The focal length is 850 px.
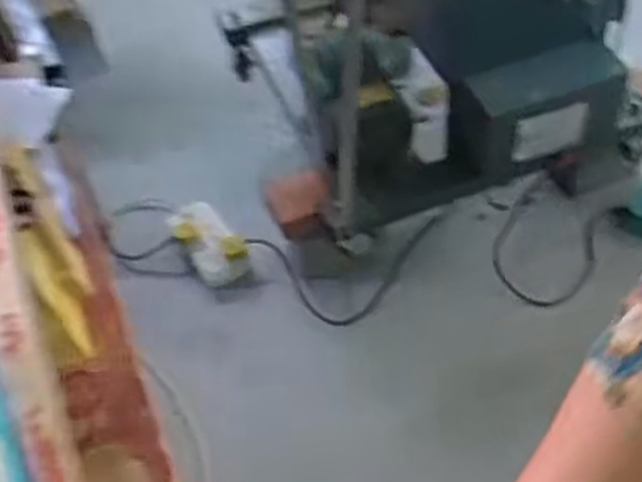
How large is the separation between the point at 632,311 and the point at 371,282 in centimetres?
120.2

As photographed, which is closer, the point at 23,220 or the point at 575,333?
the point at 23,220

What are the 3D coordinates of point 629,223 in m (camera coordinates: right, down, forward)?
(0.619, -0.036, 1.673)

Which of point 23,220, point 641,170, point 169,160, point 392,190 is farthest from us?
point 169,160

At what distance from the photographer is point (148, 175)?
1901 mm

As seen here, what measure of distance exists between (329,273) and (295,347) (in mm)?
164

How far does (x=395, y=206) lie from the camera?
55.19 inches

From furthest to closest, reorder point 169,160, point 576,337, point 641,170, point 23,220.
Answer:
point 169,160
point 641,170
point 576,337
point 23,220

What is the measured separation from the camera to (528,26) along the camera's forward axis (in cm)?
132.2

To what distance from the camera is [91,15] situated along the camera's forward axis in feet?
6.772

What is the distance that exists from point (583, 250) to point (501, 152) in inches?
12.58

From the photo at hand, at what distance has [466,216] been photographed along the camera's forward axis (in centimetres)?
170.5

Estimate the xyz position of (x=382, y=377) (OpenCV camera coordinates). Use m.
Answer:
(0.110, 0.242, 1.499)

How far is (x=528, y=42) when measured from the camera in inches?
52.97

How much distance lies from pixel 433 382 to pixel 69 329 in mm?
644

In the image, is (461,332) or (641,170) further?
(641,170)

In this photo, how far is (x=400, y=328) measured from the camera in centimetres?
155.5

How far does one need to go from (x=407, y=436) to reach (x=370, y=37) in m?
0.715

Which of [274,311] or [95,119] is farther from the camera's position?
[95,119]

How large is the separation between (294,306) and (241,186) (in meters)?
0.438

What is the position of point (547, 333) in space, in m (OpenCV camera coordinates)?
(0.418, 0.171, 1.535)

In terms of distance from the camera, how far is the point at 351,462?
55.43 inches

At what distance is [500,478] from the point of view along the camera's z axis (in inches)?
54.26
